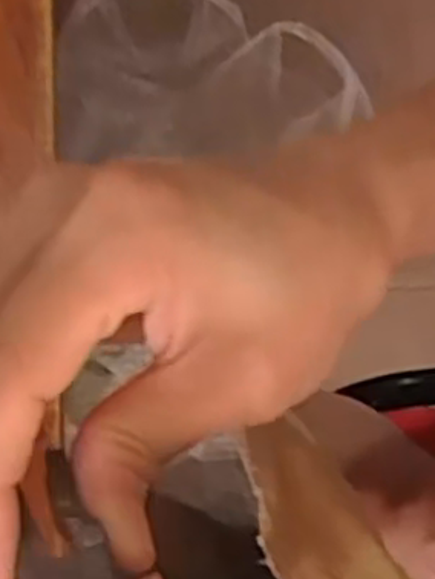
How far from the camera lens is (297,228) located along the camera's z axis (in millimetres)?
203

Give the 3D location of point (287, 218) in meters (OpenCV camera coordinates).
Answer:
(0.014, -0.014, 0.202)

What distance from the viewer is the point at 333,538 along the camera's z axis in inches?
12.06

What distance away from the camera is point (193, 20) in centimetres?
83.1

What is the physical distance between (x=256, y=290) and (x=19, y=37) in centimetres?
17.0

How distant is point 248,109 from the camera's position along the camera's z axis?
2.905 feet

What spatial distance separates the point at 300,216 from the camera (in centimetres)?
20.5

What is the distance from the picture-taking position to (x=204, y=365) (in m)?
0.197

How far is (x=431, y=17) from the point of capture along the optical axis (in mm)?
1190

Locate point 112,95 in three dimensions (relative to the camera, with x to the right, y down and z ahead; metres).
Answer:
(-0.089, -0.160, 0.833)

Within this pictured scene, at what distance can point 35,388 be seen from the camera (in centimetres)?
17.4

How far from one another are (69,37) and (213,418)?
0.634 metres

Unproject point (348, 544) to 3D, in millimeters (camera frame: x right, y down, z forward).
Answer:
(41, 80, 307)

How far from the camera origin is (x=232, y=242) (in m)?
0.192
